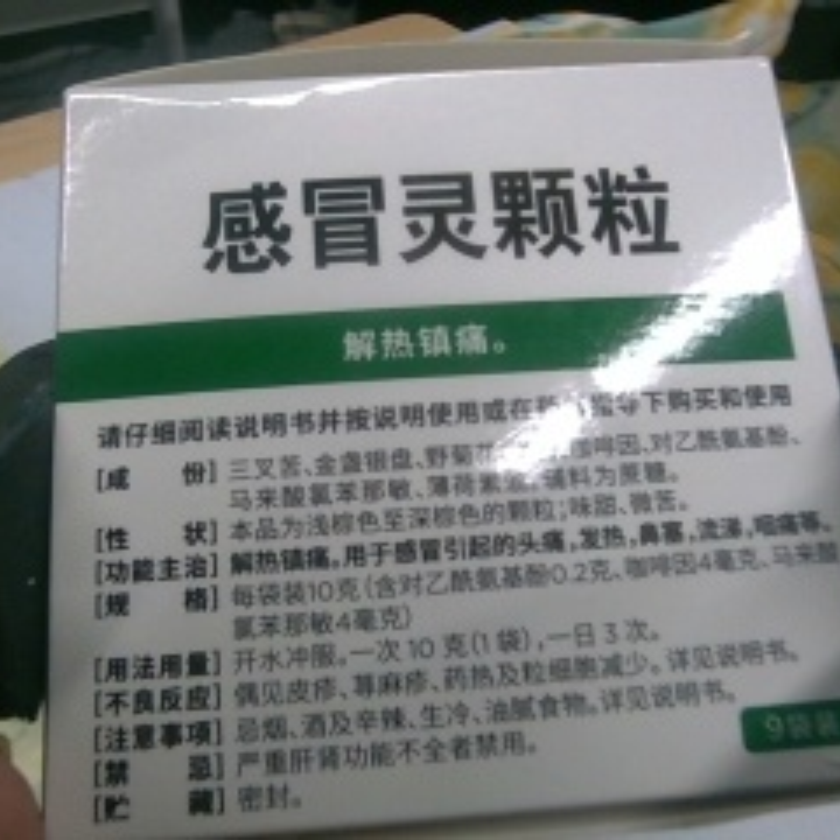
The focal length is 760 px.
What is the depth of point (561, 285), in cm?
8.1
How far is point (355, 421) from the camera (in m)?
0.08
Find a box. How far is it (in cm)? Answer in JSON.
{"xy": [442, 435], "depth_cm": 7.7}
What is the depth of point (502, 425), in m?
0.08
